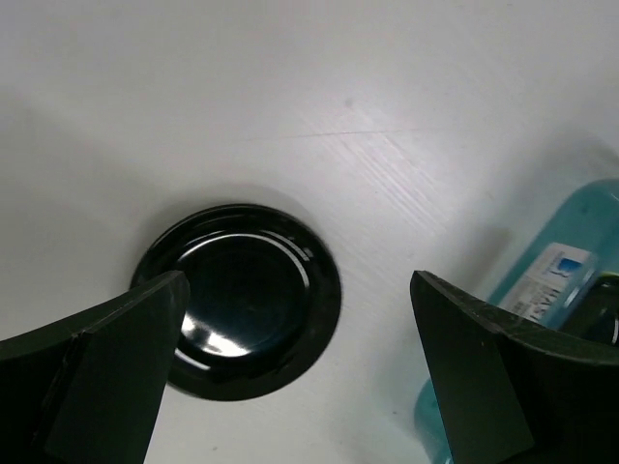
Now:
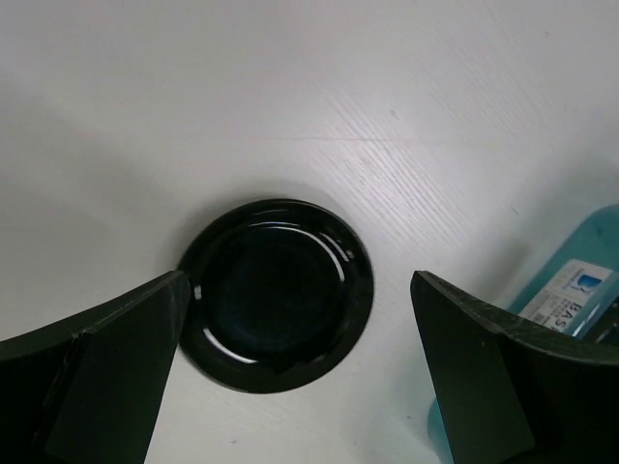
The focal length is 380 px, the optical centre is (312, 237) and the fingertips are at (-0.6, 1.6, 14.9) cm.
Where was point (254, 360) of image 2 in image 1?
[221, 368]
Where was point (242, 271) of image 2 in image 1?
[201, 279]
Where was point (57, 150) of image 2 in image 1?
out of view
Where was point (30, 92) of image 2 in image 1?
out of view
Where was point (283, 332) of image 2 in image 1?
[250, 338]
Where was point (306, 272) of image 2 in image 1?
[269, 277]
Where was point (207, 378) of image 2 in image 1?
[175, 389]
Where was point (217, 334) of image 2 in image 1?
[180, 344]
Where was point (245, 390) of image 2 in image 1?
[215, 398]
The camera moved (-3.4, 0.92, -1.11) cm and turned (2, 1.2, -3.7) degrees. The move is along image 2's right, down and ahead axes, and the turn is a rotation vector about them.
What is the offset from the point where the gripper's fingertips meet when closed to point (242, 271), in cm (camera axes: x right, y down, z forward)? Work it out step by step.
Match in image 1: (201, 279)
Lens distortion: small
With the camera's turn undone = (201, 279) rotated by (-2, -1.2, 3.7) degrees = (189, 285)
Shift in x = 189 - 242 = -53 px
Pixels from centre = 189 - 312 = -123 px
Depth = (focal length * move right - pixels from centre * move ahead) / shift = (380 * (-3.4) - (-123) * (-1.11)) / (-53) = (-1292 - 136.53) / (-53) = -1428.53 / (-53) = 27.0 cm
Right of the camera = (x - centre x) * depth / focal length = (242 - 312) * 27.0 / 380 = -5.0 cm
Down from the camera = (y - centre y) * depth / focal length = (271 - 237) * 27.0 / 380 = 2.4 cm
Offset = (right, down, depth) - fingertips = (-5.0, 2.4, 27.0) - (-0.6, 1.6, 14.9) = (-4.4, 0.8, 12.1) cm
Between the fingers? no
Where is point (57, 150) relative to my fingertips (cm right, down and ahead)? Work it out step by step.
Match in image 1: out of view, so can't triangulate
Depth: about 22.7 cm
Right of the camera: about -15.4 cm
Down from the camera: about -5.3 cm
Offset = (right, down, depth) - fingertips = (-15.4, -5.3, 22.7) - (-0.6, 1.6, 14.9) = (-14.8, -6.9, 7.8) cm
Between the fingers? no
